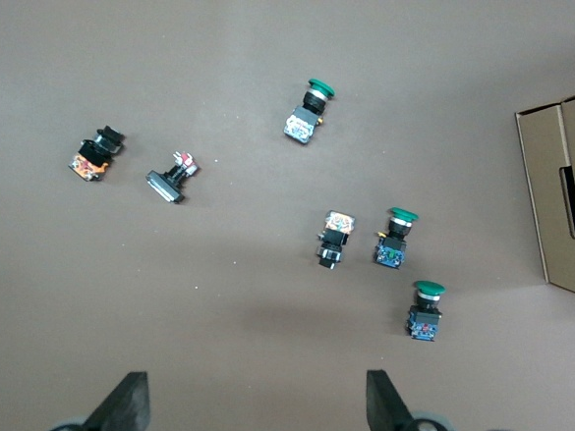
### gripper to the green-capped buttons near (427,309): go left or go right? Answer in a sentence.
The green-capped buttons near (427,309) is positioned to the gripper's right.

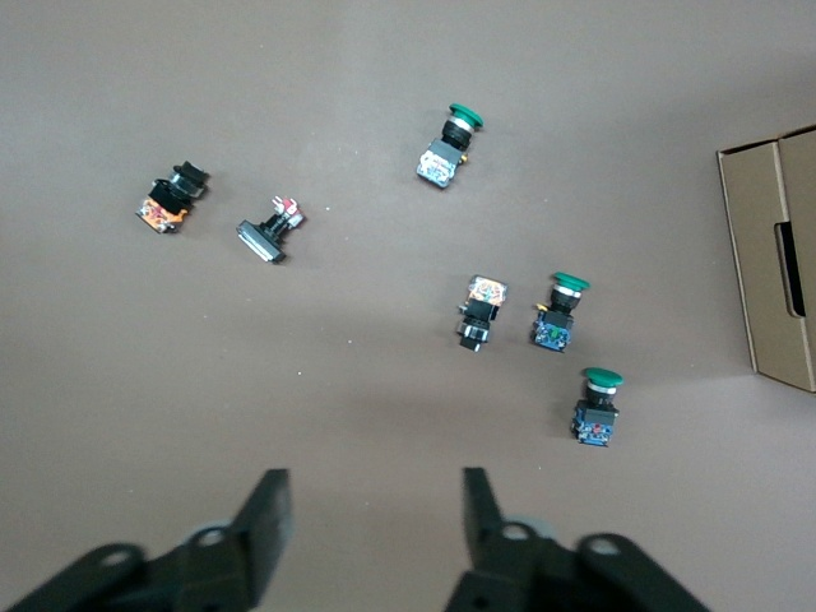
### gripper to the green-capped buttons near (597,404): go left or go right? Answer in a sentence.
The green-capped buttons near (597,404) is positioned to the gripper's right.

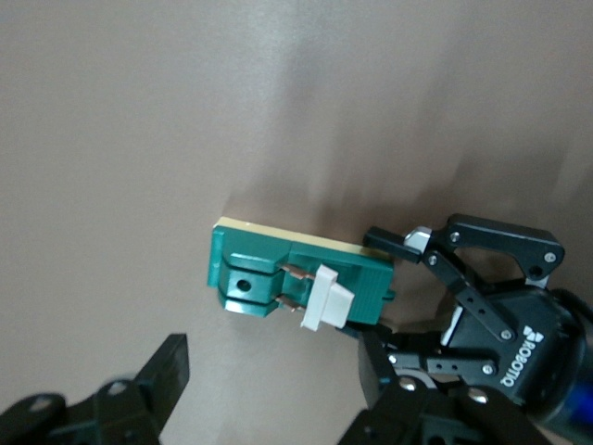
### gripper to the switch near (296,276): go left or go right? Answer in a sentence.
The switch near (296,276) is positioned to the gripper's right.

